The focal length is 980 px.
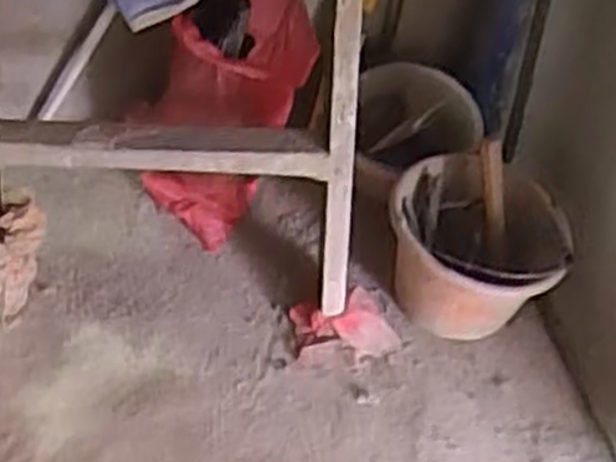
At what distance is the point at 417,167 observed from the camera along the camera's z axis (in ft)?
5.469

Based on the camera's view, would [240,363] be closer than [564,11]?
Yes

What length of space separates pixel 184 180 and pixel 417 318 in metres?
0.460

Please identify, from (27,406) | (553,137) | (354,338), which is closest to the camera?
(27,406)

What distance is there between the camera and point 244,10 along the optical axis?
1451 mm

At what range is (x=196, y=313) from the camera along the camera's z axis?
5.313 ft

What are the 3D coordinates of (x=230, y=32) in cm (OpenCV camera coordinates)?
(-11.9, -30.2, 148.3)

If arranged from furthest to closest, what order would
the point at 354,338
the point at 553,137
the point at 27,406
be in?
the point at 553,137 → the point at 354,338 → the point at 27,406

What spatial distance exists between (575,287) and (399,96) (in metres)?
0.439

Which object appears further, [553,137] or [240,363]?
[553,137]

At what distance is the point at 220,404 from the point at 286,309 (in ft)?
0.696

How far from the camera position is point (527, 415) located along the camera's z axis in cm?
156.2

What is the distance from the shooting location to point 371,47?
2001mm

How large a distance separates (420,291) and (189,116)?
0.480 m

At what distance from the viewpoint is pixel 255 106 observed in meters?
1.592

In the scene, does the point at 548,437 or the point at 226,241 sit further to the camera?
the point at 226,241

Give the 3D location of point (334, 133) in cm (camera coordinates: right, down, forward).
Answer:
(3.5, -13.9, 141.1)

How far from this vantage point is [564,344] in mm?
1675

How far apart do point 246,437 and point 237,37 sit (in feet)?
1.993

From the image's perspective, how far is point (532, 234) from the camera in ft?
5.233

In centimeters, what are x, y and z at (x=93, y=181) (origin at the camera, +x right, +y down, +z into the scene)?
(-38.6, -8.8, 172.5)

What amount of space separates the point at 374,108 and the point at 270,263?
0.341m

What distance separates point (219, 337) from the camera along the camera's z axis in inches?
62.59
